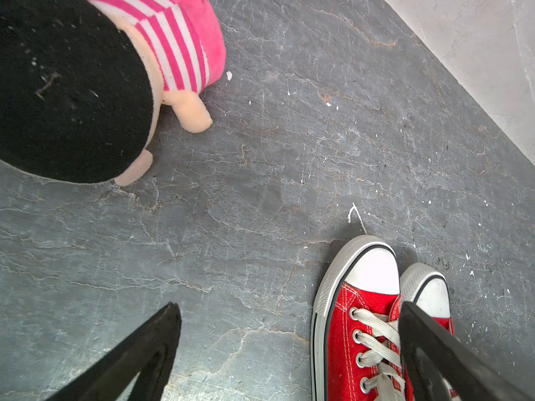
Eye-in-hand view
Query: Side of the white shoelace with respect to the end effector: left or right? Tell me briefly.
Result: From what I can see, right.
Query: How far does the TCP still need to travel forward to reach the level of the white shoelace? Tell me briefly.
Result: About 6.3 cm, forward only.
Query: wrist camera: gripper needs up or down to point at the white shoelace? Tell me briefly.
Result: Down, as the camera sees it.
